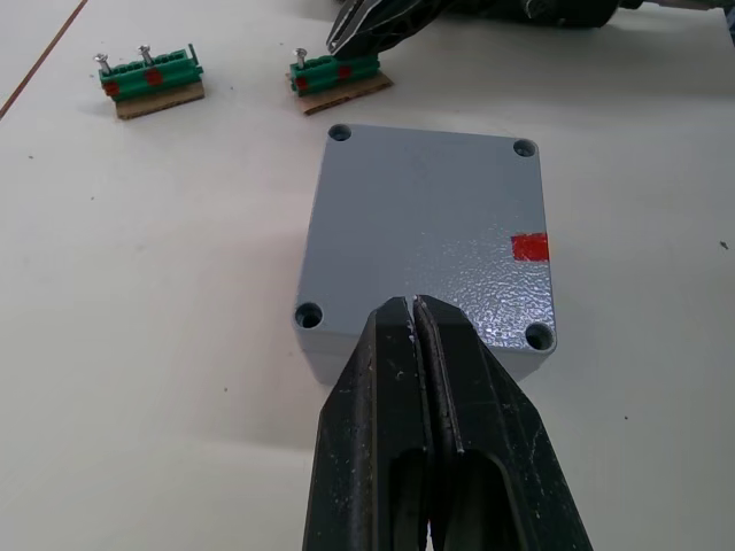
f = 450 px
<question>how far away is point column 528, row 325 from the camera in this shot</question>
<answer>About 12.1 centimeters.</answer>
<question>Which is farther away in this picture, point column 486, row 380 or point column 422, row 270?</question>
<answer>Looks like point column 422, row 270.</answer>
<question>Say the depth of point column 350, row 249.</question>
<answer>About 12.8 centimeters from the camera.</answer>
